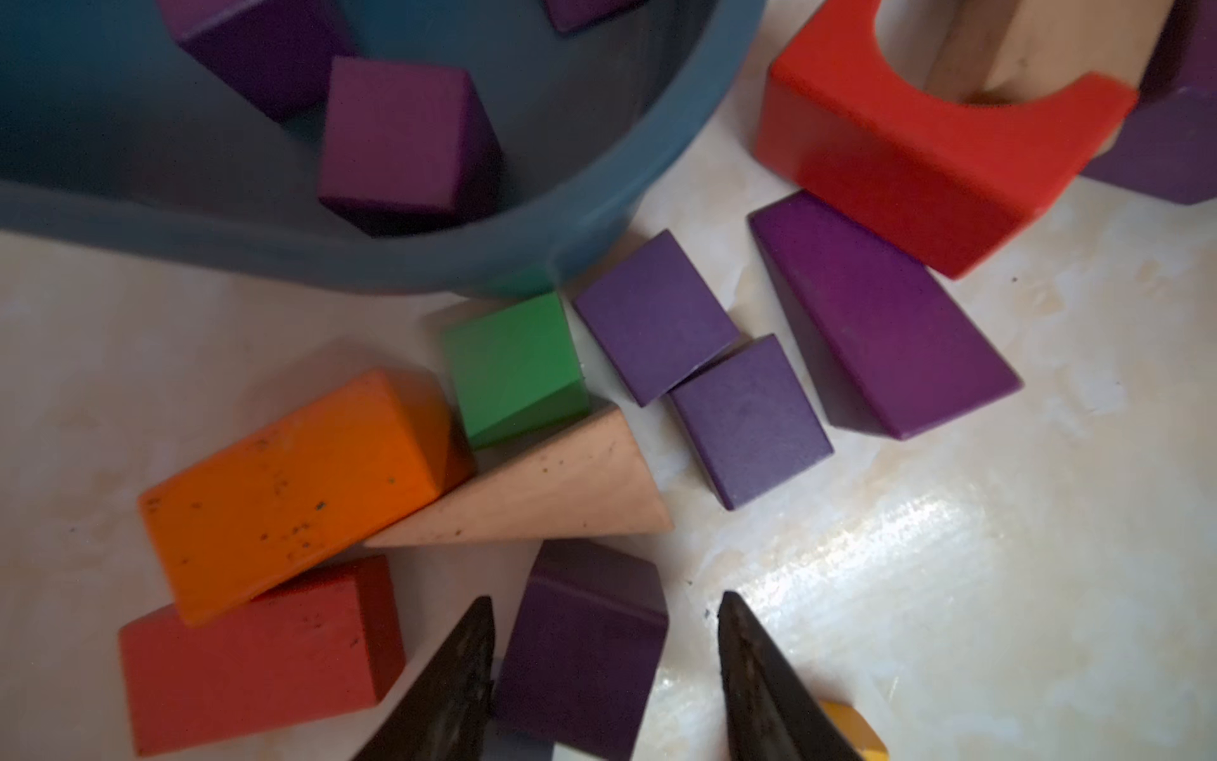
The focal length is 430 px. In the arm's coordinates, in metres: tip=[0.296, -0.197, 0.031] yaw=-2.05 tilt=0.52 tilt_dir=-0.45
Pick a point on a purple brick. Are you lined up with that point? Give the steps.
Purple brick: pixel (661, 326)
Where the gripper would land: (603, 577)
Offset right in the picture ≈ 0.014 m
Offset up in the picture ≈ 0.061 m
Picture right, in the arm's axes = (cos(yaw), sin(yaw)) = (cos(-2.05), sin(-2.05)) = (-0.461, -0.887)
Picture up, in the arm's axes = (-sin(yaw), cos(yaw)) = (0.887, -0.461)
Move = offset right · picture right + offset up · picture up = 0.014 · (-0.461, -0.887) + 0.061 · (0.887, -0.461) = (0.048, -0.041) m
Target = tip + move = (0.296, -0.197) + (0.048, -0.041) = (0.344, -0.238) m
Distance to move = √(0.048² + (-0.041)²) = 0.063 m
Lined up (within 0.02 m)? 0.063 ≥ 0.02, so no
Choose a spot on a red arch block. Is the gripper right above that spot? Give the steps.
Red arch block: pixel (944, 172)
Where the gripper would land: (603, 577)
Offset right in the picture ≈ 0.065 m
Offset up in the picture ≈ 0.085 m
Picture right, in the arm's axes = (cos(yaw), sin(yaw)) = (cos(-2.05), sin(-2.05)) = (-0.461, -0.887)
Picture up, in the arm's axes = (-sin(yaw), cos(yaw)) = (0.887, -0.461)
Move = offset right · picture right + offset up · picture up = 0.065 · (-0.461, -0.887) + 0.085 · (0.887, -0.461) = (0.045, -0.097) m
Target = tip + move = (0.296, -0.197) + (0.045, -0.097) = (0.341, -0.294) m
Distance to move = √(0.045² + (-0.097)²) = 0.107 m
Lined up (within 0.02 m)? 0.107 ≥ 0.02, so no
